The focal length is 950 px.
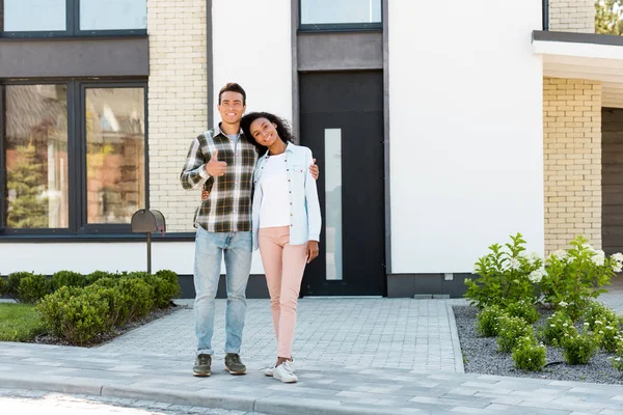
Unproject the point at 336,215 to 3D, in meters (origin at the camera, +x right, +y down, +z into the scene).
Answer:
(0.34, 0.10, 12.53)

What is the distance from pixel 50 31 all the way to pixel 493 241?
661 centimetres

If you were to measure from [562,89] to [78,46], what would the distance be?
686cm

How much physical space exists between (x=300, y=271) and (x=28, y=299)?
19.7ft

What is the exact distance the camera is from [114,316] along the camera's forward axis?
899 cm

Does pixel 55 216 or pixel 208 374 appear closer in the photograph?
pixel 208 374

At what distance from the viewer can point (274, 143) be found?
21.8 feet

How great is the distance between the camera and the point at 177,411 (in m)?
5.90

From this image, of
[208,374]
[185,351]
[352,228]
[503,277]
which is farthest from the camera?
[352,228]

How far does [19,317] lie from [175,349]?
2.41 m

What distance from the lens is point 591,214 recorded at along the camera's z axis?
13.8 meters

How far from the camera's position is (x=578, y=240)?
9.96 metres

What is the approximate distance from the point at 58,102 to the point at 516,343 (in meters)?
7.93

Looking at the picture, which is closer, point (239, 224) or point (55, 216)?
point (239, 224)

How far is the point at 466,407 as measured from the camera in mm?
5621

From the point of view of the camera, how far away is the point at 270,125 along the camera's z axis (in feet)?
21.6

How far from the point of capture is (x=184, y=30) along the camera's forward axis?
12.8 m

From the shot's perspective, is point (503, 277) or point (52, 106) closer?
point (503, 277)

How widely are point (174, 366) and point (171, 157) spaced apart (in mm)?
6027

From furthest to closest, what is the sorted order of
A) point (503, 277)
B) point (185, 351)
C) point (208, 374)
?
point (503, 277), point (185, 351), point (208, 374)

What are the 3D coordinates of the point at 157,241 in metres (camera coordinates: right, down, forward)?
(-2.05, 0.45, 12.60)

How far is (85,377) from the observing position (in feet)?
21.8

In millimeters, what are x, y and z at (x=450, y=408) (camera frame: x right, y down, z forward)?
(820, 1188, 5602)
